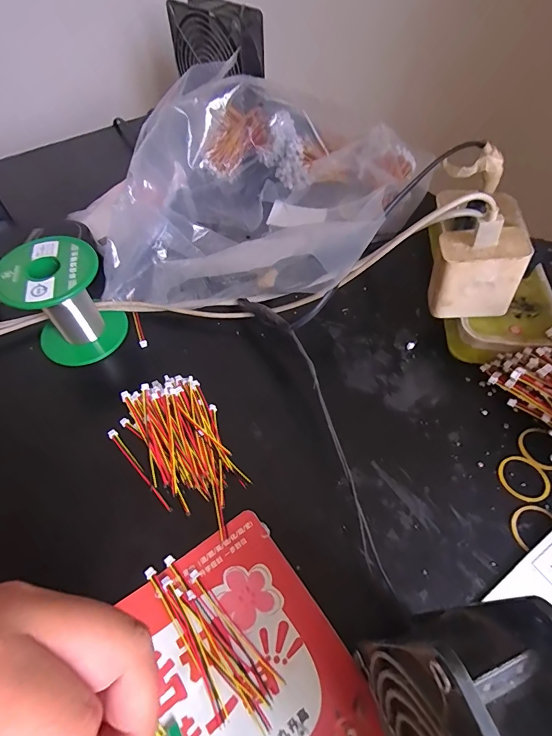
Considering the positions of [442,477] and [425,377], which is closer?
[442,477]

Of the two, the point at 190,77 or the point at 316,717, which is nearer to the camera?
the point at 316,717

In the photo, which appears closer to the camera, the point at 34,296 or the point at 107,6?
the point at 34,296

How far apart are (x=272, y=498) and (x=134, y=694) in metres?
0.125

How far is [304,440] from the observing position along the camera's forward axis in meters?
0.270

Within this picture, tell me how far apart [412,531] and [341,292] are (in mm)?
204

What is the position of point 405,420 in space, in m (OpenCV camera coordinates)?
(0.095, 0.038, 0.279)

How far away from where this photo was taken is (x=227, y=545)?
0.232 meters

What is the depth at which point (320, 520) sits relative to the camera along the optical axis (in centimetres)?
24.2

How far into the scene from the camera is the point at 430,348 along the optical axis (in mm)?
315

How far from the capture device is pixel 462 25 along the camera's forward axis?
1.993 feet

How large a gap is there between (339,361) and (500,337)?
117 mm

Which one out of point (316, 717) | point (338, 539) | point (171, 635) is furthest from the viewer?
point (338, 539)

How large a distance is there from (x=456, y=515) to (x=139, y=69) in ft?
1.937

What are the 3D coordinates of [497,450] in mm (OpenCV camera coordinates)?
(153, 57, 264)

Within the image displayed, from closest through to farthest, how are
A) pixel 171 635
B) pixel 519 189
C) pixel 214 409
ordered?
pixel 171 635, pixel 214 409, pixel 519 189

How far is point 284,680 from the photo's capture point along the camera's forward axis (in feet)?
0.626

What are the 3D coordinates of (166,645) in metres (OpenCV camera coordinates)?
(-0.058, 0.148, 0.204)

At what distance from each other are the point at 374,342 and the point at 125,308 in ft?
0.696

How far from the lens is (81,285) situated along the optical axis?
0.836 ft

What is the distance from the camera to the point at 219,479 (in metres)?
0.252

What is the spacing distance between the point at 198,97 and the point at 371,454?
328 millimetres

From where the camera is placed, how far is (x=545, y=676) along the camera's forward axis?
0.383 feet
